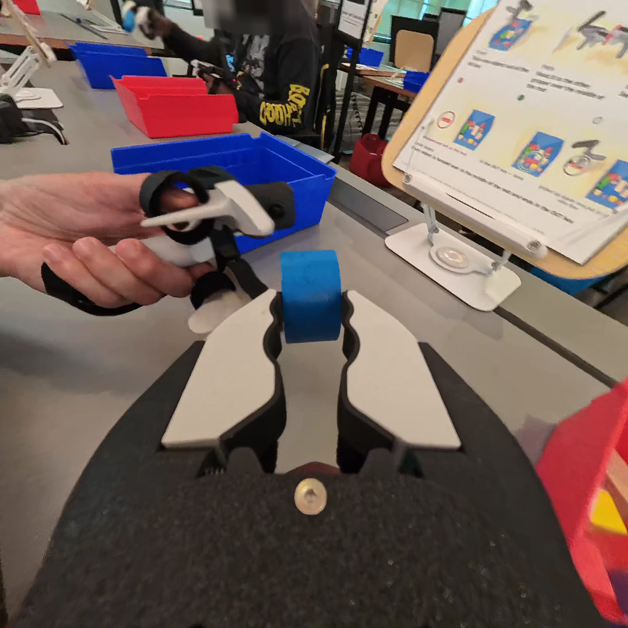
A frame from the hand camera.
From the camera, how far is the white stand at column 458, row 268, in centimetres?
47.9 cm

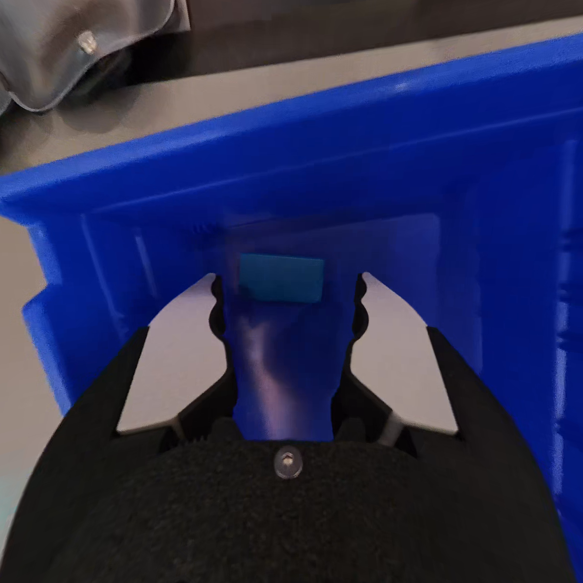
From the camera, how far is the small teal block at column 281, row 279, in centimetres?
15.0 cm

